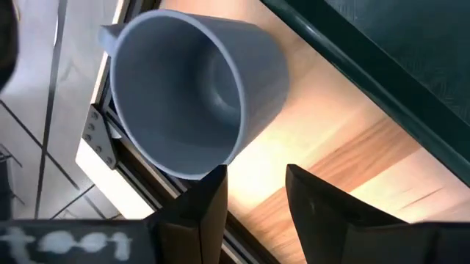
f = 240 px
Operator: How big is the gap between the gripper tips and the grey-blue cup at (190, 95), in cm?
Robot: 11
